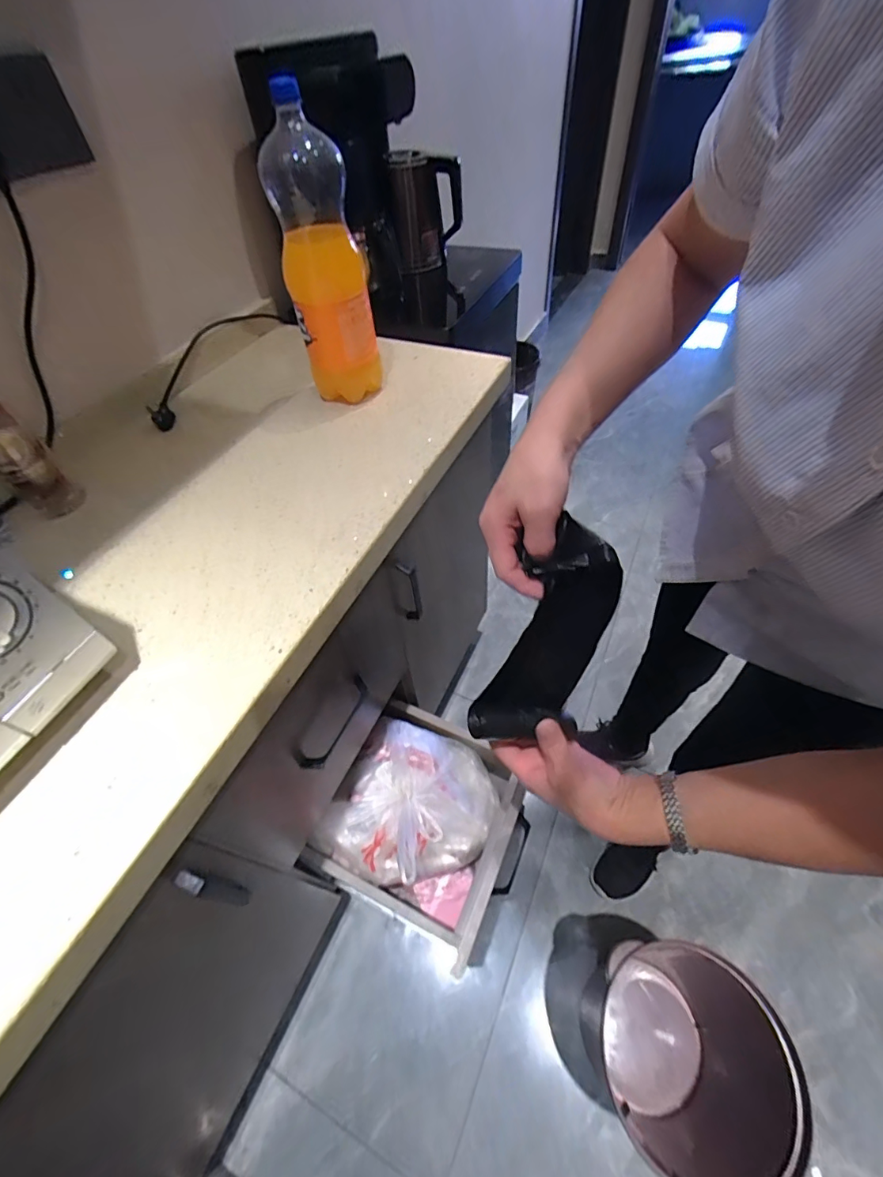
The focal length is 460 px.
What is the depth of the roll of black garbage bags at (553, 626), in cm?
37.9
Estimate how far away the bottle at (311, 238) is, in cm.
60.0
